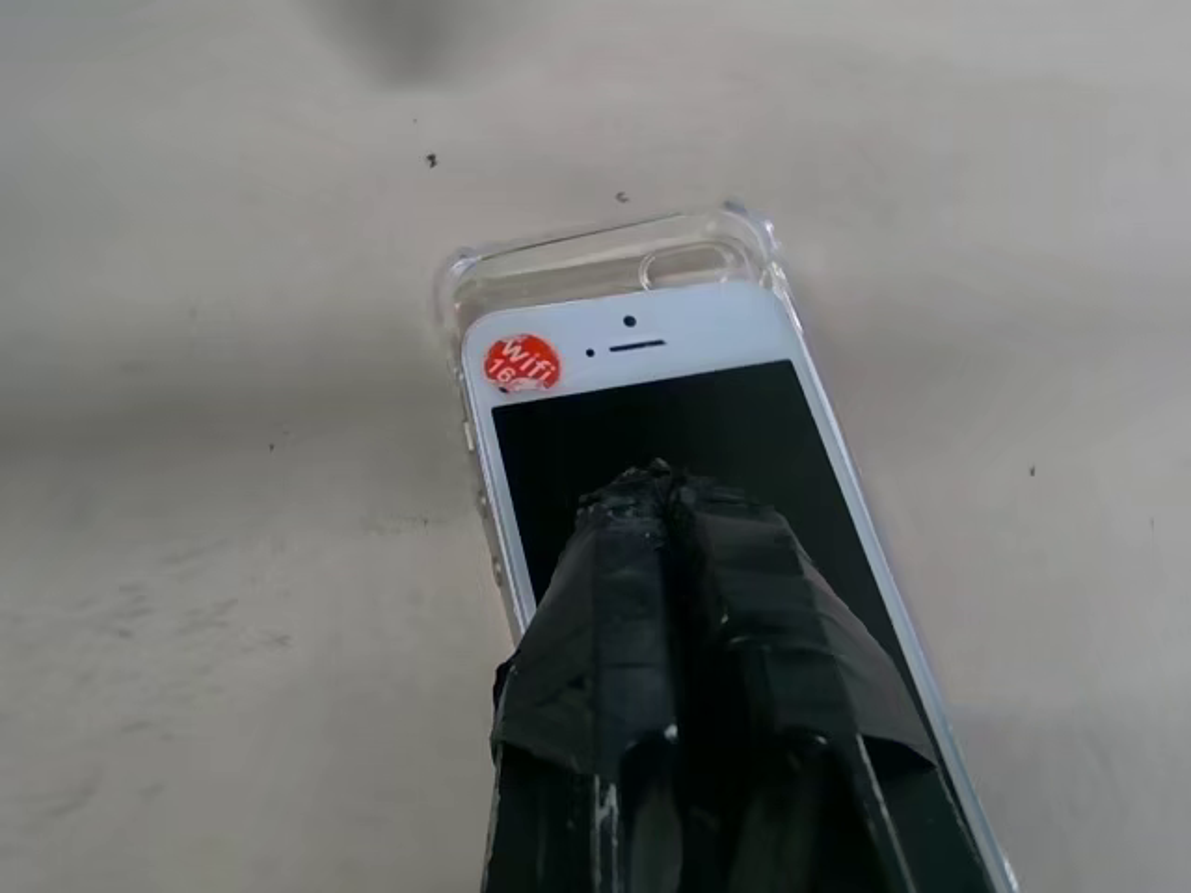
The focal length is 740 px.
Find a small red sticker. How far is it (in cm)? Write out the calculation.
Location: (523, 361)
Edge pixels: (484, 363), (559, 363)
Span in the image = 559 − 484 = 75 px
True span ≈ 1.2 cm
Distance from the camera = focal length × true span ÷ span in the image = 740 × 1.2 ÷ 75 = 11.8 cm
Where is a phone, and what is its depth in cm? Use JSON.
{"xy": [693, 376], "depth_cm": 12.4}
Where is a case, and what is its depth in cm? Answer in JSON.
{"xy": [726, 242], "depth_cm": 13.9}
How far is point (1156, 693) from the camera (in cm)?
11.9
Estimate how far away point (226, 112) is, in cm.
13.5
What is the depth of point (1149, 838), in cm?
11.1
